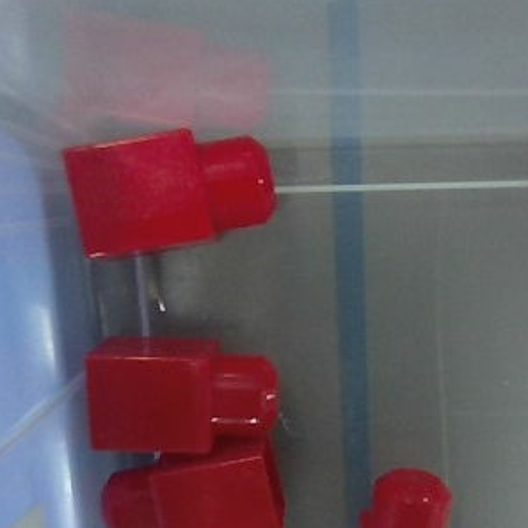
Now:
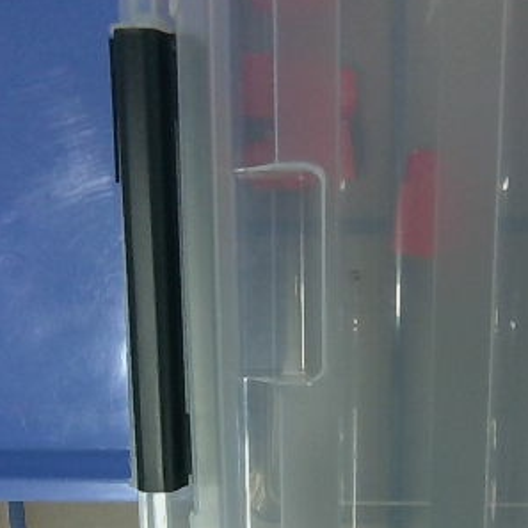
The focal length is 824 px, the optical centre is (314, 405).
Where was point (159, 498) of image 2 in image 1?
out of view
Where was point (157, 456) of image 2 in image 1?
out of view
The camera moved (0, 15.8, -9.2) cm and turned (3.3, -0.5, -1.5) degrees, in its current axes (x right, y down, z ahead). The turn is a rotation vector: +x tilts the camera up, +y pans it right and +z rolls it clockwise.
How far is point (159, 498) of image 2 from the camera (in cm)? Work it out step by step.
Match in image 1: out of view, so can't triangulate
Depth ~ 33.0 cm
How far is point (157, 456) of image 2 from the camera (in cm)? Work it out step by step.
Match in image 1: out of view, so can't triangulate
Depth ~ 32.6 cm
